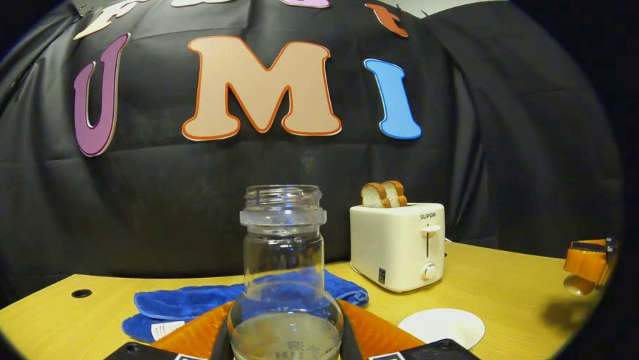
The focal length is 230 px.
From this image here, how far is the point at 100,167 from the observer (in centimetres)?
32.2

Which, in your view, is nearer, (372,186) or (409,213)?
(409,213)

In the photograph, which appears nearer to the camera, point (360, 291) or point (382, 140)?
point (360, 291)

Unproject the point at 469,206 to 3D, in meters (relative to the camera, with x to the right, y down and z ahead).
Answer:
(0.599, 0.100, 0.749)

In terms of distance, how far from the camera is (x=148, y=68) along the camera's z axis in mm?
362

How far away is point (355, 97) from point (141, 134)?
521 mm

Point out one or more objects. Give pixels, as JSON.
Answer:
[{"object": "water bottle", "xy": [285, 312]}]

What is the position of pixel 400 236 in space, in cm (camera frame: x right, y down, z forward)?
(13.6, 10.1, 34.5)

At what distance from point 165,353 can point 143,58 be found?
65.0 cm

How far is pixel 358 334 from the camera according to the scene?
0.278ft

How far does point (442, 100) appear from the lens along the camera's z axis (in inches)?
28.07

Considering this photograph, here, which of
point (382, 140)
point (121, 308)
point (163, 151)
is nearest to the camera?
point (121, 308)

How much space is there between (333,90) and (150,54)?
0.48m

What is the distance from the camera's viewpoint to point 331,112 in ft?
1.71

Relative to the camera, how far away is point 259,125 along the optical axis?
456 millimetres

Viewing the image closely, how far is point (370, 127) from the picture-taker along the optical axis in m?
0.56

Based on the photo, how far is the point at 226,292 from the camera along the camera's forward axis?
30.2 centimetres

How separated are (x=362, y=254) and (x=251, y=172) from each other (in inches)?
12.04
